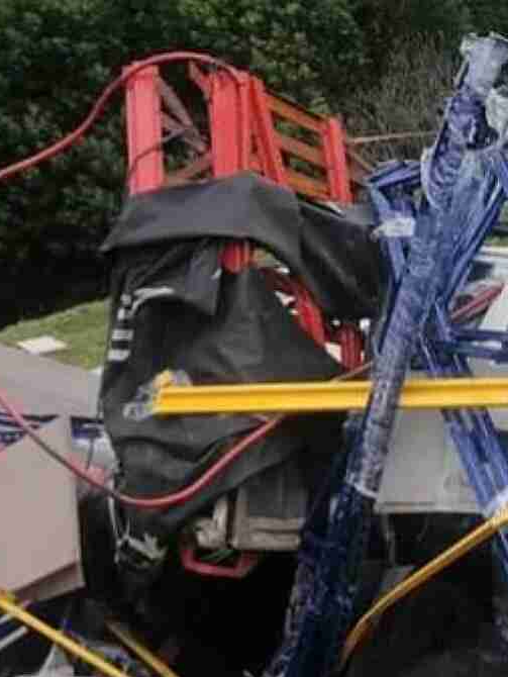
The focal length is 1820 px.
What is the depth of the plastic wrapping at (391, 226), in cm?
612.1
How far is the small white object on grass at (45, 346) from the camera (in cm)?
1300.8
